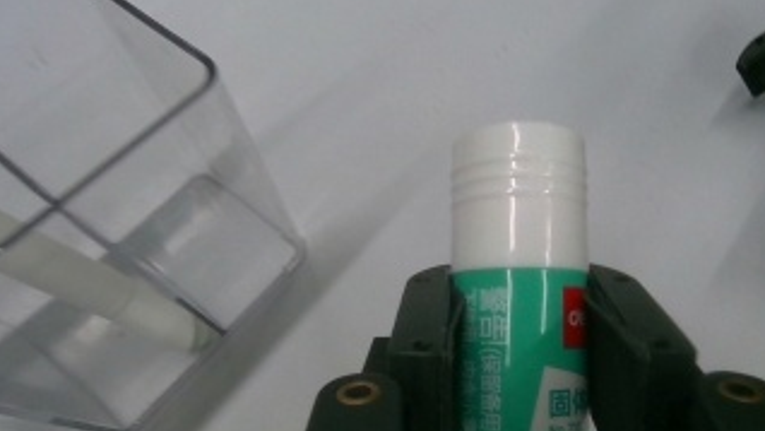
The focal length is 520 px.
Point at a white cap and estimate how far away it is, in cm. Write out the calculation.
Pixel: (520, 160)
Endpoints: (519, 124), (519, 266)
Size in the image = 266 - 124 = 142 px
True size ~ 2.2 cm
Distance = focal length * true size / size in the image = 520 * 2.2 / 142 = 8.1 cm
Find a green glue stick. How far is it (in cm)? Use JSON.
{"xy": [520, 261], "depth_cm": 7.8}
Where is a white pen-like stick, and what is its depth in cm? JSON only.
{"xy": [39, 261], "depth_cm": 10.3}
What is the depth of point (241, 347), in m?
0.178
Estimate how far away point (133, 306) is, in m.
0.134
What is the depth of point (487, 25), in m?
0.240
